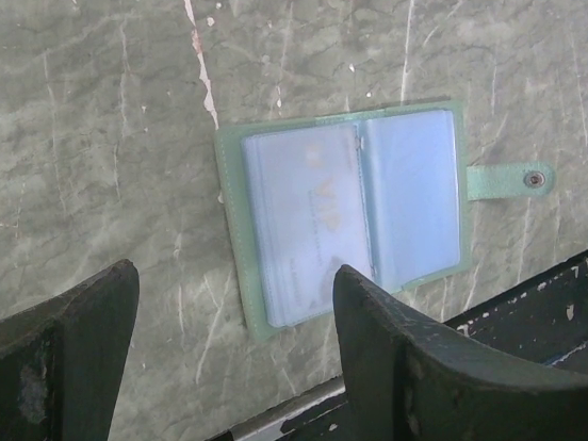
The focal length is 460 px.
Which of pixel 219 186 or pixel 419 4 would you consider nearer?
pixel 219 186

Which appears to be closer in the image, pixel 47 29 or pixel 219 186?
pixel 47 29

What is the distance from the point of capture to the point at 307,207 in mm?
229

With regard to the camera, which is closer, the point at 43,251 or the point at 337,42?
the point at 43,251

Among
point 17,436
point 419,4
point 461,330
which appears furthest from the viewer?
point 461,330

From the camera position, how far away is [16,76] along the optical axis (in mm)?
170

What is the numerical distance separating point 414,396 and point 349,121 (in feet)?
0.62

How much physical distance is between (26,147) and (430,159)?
20.7cm

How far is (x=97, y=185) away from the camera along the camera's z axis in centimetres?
18.9

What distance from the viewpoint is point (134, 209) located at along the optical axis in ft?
0.65

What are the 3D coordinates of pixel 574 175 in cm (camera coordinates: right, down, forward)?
(20.7, -3.4, 35.8)

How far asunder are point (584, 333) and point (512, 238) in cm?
11.8

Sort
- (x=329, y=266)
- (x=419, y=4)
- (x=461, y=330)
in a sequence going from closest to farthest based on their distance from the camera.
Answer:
(x=329, y=266) < (x=419, y=4) < (x=461, y=330)

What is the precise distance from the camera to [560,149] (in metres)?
0.35

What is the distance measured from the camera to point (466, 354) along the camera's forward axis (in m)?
0.08

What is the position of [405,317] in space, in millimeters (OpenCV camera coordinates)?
(23, 21, 101)

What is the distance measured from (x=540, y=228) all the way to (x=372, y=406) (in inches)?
11.41

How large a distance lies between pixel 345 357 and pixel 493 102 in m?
0.24

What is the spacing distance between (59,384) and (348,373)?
0.07 meters

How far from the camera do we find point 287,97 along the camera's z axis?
0.23 meters

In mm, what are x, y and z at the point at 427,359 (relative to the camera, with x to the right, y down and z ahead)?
(21, 22, 76)

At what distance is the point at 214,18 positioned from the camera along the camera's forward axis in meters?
0.21

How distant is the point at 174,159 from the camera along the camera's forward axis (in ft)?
0.67
